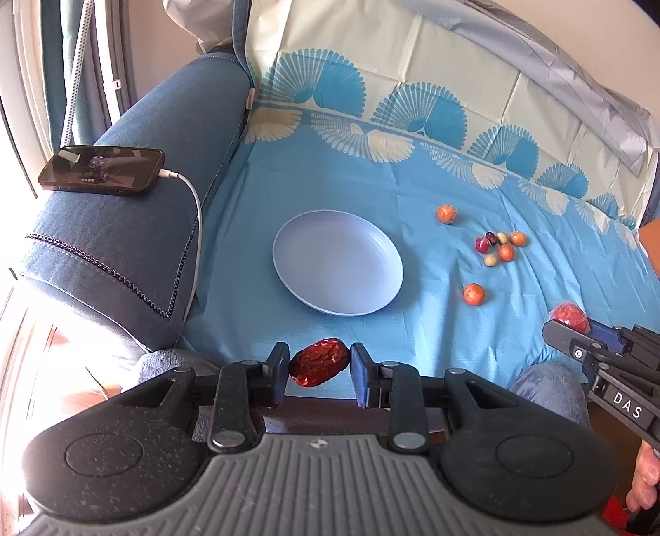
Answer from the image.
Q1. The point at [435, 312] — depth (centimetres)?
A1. That's 43.3 centimetres.

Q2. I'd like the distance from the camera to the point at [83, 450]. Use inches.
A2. I'd estimate 1.7 inches.

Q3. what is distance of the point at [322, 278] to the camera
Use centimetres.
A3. Depth: 43.5 centimetres.

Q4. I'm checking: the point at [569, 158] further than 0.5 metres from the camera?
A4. yes

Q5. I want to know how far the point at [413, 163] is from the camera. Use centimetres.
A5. Looks like 67.4 centimetres.

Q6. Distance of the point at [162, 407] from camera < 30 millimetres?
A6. no

